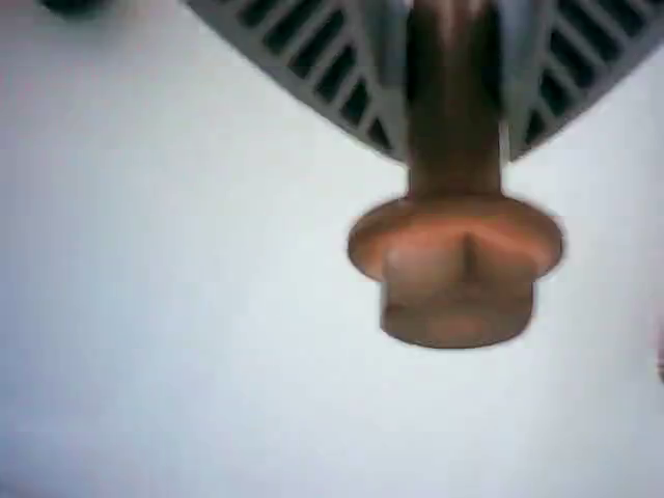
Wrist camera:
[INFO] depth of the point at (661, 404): 192 mm
